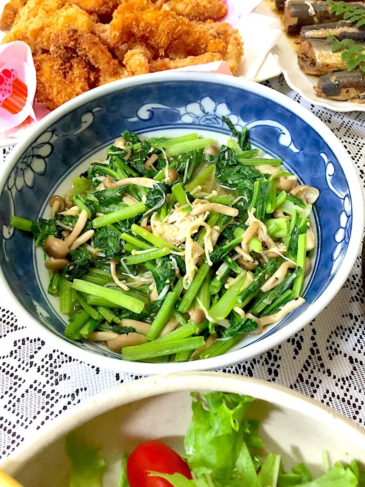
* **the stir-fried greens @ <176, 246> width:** 0.18 m
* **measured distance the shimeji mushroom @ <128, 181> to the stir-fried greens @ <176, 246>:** 0.06 m
